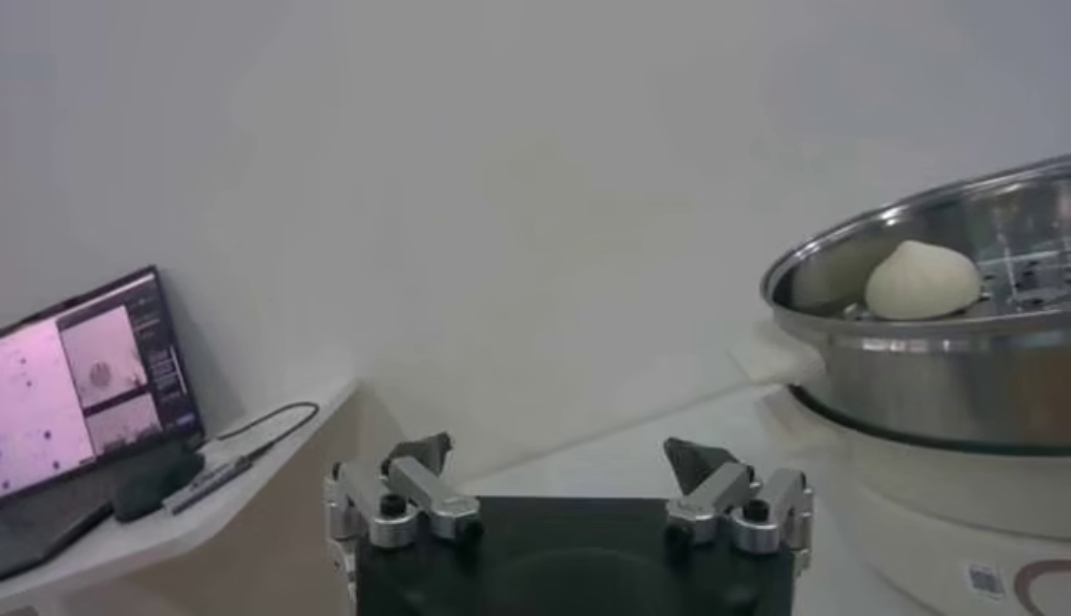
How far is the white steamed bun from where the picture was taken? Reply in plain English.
Looks like 42.2 cm.
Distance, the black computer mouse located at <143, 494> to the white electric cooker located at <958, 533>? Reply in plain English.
It comes to 66.4 cm.
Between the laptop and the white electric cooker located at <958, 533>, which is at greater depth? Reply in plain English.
It's the laptop.
